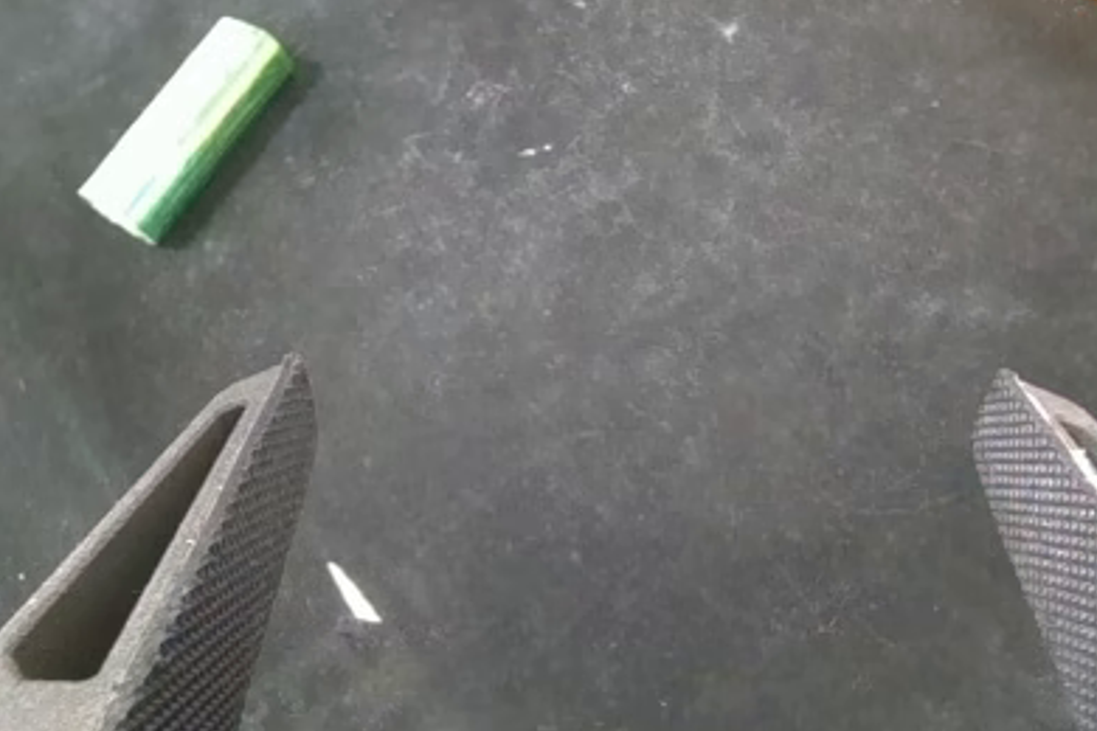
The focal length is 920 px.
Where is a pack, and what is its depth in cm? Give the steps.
Position in the image: (189, 127)
Opposite edges: (112, 224), (267, 31)
Size in the image = √((267 − 112)² + (224 − 31)²) = 248 px
Actual size ≈ 8.4 cm
Depth = focal length × actual size ÷ size in the image = 920 × 8.4 ÷ 248 = 31.2 cm
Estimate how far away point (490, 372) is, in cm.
26.7
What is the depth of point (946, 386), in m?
0.236
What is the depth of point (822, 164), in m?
0.265
